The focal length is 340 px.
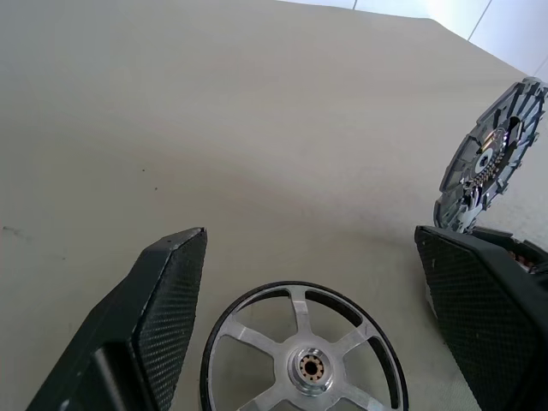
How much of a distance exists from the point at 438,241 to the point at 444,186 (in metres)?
0.087

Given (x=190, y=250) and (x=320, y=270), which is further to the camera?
(x=320, y=270)

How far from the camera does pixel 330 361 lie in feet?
0.425

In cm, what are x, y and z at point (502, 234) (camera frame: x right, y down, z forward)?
(14.4, 1.6, 20.5)

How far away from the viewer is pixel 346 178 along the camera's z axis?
264mm

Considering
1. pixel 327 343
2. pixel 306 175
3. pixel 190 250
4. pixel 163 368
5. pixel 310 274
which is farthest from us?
pixel 306 175

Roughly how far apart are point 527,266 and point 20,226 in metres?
0.289

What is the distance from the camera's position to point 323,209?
233 millimetres

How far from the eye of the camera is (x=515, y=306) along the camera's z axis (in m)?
0.061

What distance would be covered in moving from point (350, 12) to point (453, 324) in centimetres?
74.1

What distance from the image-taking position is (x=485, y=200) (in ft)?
0.647

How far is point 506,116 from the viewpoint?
6.47 inches

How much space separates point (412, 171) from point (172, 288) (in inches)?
10.44

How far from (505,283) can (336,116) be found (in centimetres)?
28.9

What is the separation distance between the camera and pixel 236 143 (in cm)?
26.6

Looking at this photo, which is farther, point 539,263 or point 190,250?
point 539,263

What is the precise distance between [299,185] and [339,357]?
0.137m

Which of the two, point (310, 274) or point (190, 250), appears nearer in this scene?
point (190, 250)

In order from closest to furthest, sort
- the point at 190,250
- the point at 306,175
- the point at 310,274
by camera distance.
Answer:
the point at 190,250 → the point at 310,274 → the point at 306,175

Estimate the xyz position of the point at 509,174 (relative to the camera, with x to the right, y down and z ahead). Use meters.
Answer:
(0.145, -0.021, 0.201)

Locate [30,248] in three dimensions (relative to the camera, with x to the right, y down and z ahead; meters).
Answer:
(-0.121, 0.021, 0.167)

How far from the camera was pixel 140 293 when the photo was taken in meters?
0.065

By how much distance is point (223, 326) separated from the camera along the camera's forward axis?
0.135 meters
